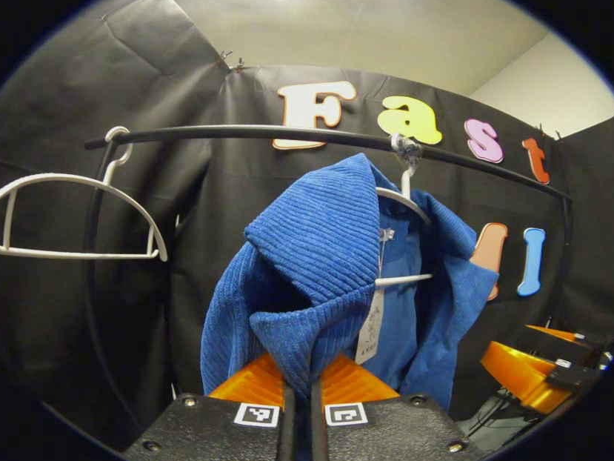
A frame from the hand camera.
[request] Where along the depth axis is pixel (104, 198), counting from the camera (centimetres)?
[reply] 33.5 centimetres
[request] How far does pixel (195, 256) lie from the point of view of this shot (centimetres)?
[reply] 61.4 centimetres
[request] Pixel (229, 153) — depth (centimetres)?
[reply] 67.4 centimetres
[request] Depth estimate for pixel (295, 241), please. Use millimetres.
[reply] 104 millimetres
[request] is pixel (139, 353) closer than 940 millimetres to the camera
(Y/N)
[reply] Y
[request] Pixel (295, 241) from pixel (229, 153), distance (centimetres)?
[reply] 67.7 centimetres
